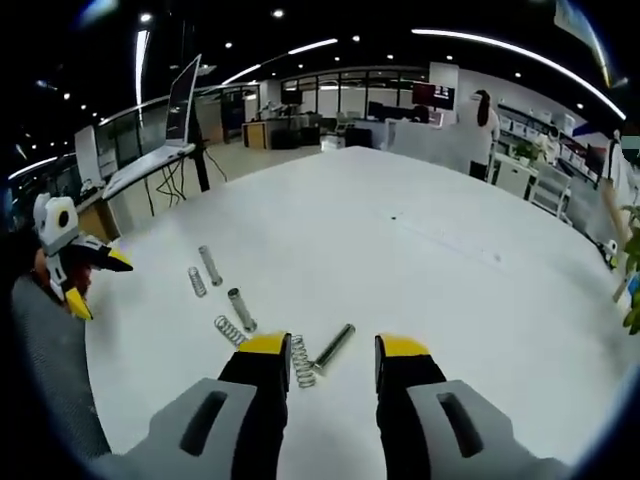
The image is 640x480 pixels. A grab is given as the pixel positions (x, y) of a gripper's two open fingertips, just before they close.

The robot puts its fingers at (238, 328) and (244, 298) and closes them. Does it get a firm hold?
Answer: Yes

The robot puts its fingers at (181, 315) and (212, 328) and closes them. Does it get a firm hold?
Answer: No

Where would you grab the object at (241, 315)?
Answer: [[228, 319], [257, 306]]

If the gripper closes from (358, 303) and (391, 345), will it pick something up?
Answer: No

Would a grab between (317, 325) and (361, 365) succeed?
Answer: Yes

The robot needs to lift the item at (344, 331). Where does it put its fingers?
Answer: [[320, 337], [349, 356]]

